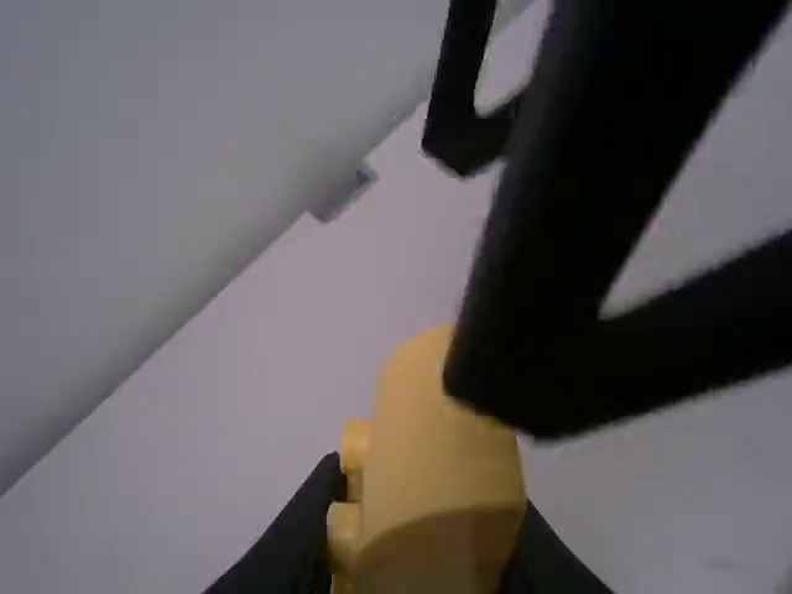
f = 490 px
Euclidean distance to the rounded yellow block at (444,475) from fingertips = 0.043 m.
